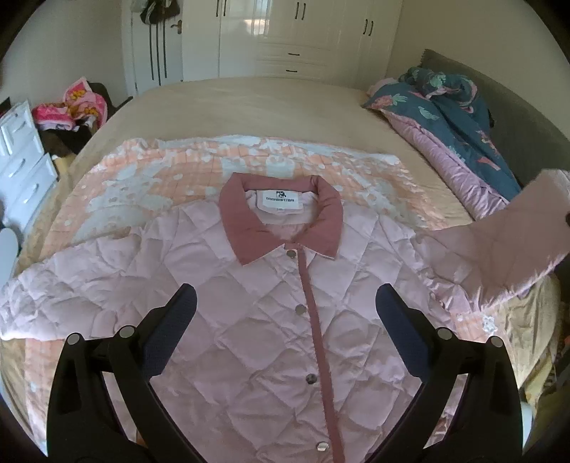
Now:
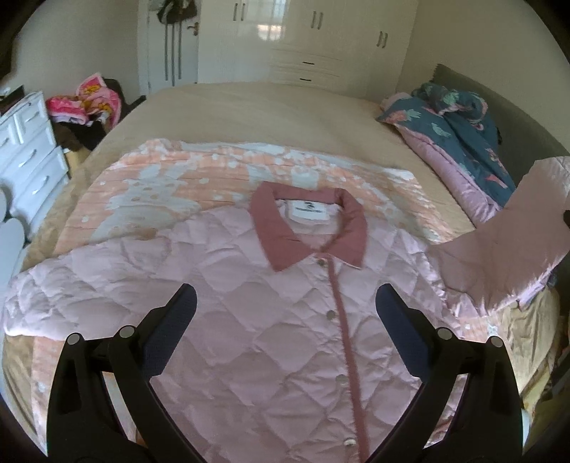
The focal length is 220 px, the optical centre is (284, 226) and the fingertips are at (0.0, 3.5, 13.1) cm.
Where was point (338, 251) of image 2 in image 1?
[310, 241]
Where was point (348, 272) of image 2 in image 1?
[321, 263]
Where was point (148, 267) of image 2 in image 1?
[119, 265]
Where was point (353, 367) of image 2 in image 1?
[325, 366]
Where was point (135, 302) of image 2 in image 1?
[107, 299]
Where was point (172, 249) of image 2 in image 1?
[142, 246]
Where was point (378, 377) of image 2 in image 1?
[354, 377]
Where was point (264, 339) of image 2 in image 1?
[228, 336]
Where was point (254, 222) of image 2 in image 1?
[222, 215]
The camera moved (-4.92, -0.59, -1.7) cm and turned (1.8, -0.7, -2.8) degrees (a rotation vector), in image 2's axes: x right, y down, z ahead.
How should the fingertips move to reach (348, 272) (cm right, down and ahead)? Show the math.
Match in image 1: (321, 263)
Lens distortion: too large to triangulate
Depth by eye ≈ 35.7 cm
Right of the camera ≈ 10.9 cm
Down from the camera ≈ 7.7 cm
From the fingertips = (right, down, depth) − fingertips = (10.9, 7.7, 35.7) − (0.0, 3.5, 13.1) = (10.9, 4.2, 22.6) cm
Between the fingers? no
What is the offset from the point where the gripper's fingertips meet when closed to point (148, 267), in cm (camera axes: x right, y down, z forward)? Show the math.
Match in image 1: (119, 265)
Lens distortion: too large to triangulate
Depth by eye ≈ 29.1 cm
Right of the camera ≈ -21.4 cm
Down from the camera ≈ 6.4 cm
From the fingertips = (right, down, depth) − fingertips = (-21.4, 6.4, 29.1) − (0.0, 3.5, 13.1) = (-21.4, 2.9, 16.0) cm
Between the fingers? no
